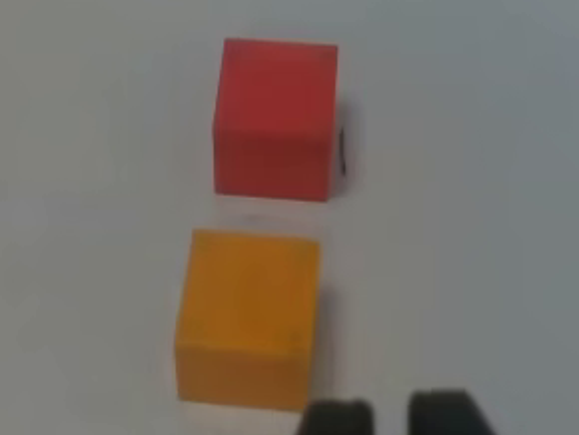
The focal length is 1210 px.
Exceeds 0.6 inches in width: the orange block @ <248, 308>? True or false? True.
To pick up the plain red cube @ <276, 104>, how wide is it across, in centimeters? About 3.9 centimeters.
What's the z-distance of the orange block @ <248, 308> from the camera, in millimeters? About 362 millimeters.
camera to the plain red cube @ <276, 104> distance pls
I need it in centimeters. About 40.7 centimeters.
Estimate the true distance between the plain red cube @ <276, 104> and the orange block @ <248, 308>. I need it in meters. About 0.077 meters.
